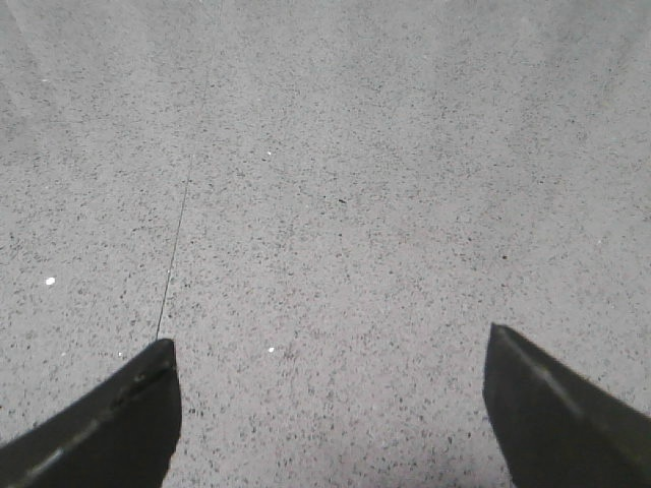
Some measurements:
(1) I'd like the distance from the camera to point (x=203, y=249). A rough figure will do. Tell me briefly.
Solution: The camera is 36 centimetres from point (x=203, y=249).
(2) What's the depth to point (x=95, y=192)? A rough figure will do. Tell me briefly.
Solution: About 40 centimetres.
(3) If I drew a straight line from point (x=342, y=258) to point (x=35, y=424), how long would it be? A rough figure will do. Tell me briefly.
Solution: Best guess: 21 centimetres.
